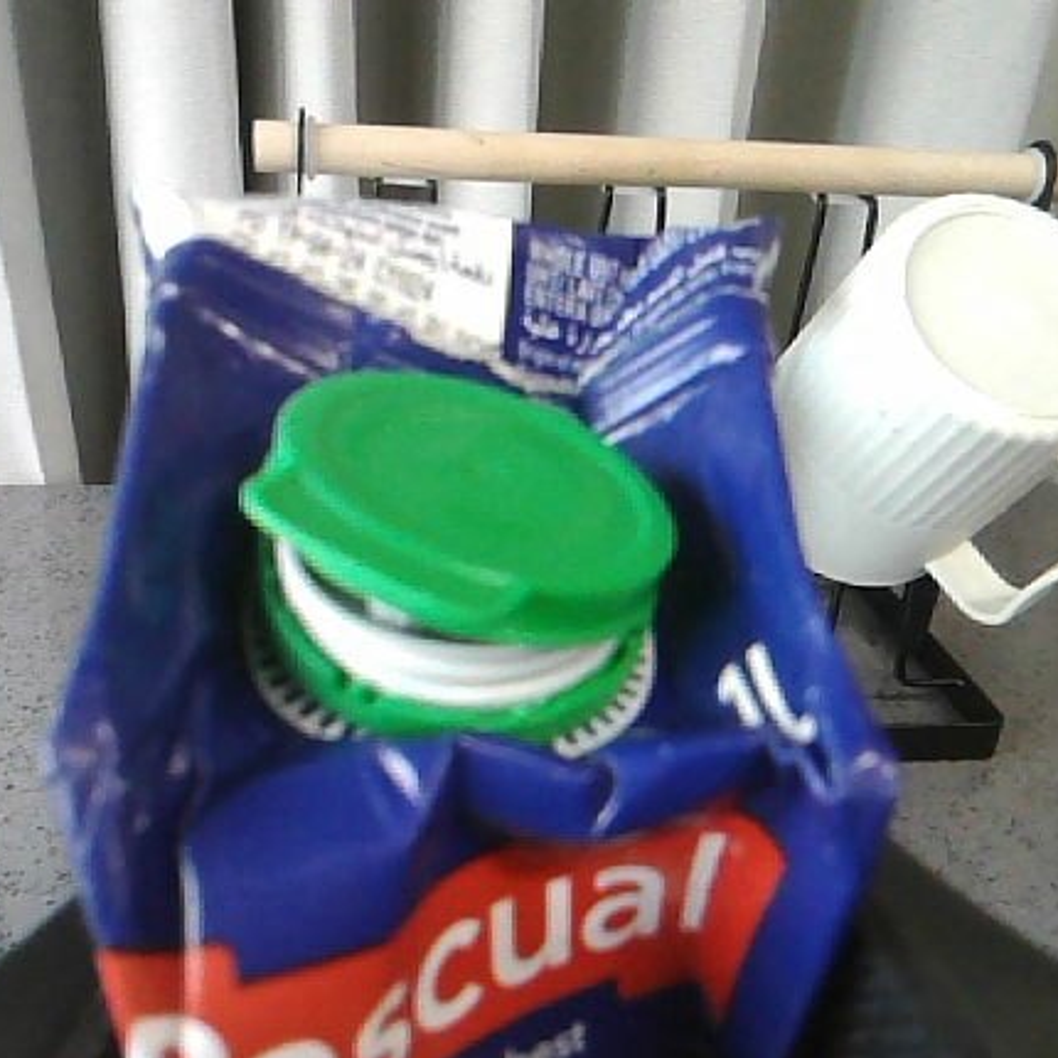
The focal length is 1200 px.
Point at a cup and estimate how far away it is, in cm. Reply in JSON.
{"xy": [970, 362], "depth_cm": 30.1}
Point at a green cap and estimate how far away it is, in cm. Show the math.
Location: (456, 503)
Opposite edges: (271, 444), (661, 574)
Size in the image = sqrt((661 - 271)^2 + (574 - 444)^2) = 411 px
Physical size ≈ 2.7 cm
Distance from the camera = focal length * physical size / size in the image = 1200 * 2.7 / 411 = 7.9 cm
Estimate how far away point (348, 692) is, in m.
0.074
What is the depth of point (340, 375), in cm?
9.2
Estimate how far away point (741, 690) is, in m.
0.080
